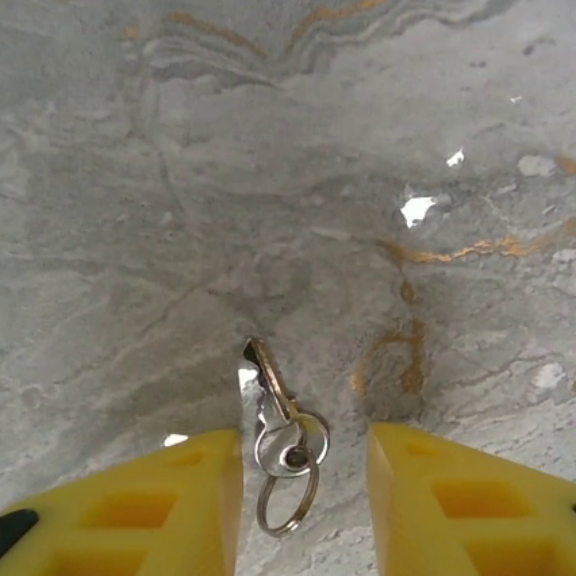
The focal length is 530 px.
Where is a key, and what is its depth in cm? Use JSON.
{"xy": [275, 400], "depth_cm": 9.4}
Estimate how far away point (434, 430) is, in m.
0.10
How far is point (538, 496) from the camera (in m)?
0.07
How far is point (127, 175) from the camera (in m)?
0.08
